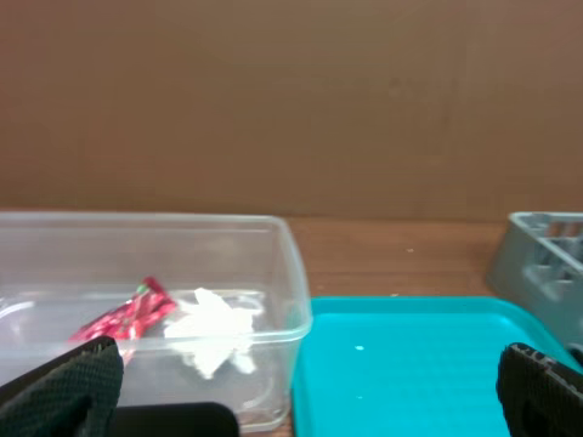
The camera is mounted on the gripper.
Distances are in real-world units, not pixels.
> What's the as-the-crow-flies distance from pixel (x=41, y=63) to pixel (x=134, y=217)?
around 294 millimetres
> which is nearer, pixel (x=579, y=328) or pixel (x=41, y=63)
pixel (x=579, y=328)
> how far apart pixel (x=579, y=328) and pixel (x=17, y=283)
around 601 millimetres
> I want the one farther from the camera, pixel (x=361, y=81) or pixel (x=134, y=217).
pixel (x=361, y=81)
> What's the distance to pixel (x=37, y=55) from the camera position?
around 536 millimetres
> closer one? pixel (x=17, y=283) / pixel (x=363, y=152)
pixel (x=17, y=283)
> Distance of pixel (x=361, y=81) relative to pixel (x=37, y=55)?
around 443 millimetres
